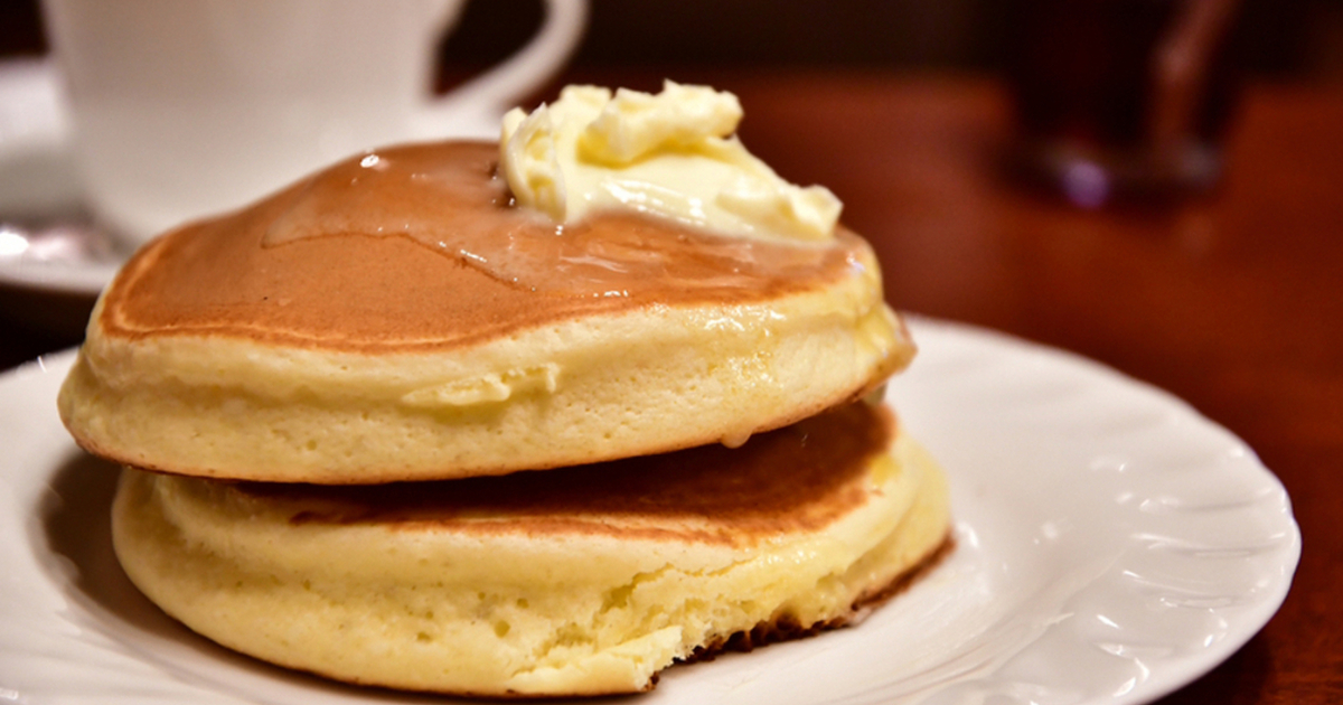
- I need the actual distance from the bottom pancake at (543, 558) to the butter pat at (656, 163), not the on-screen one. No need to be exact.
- Estimated: 7 cm.
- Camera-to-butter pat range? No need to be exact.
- Around 31 cm.
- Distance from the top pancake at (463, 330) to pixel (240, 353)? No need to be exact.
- It's about 3 cm.
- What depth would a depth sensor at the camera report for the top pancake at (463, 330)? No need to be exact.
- 27 cm or so.
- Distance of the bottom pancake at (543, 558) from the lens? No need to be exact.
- About 28 cm.
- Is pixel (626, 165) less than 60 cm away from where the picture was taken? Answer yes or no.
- Yes.
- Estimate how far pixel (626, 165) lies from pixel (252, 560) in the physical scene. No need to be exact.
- Estimated: 8 cm.
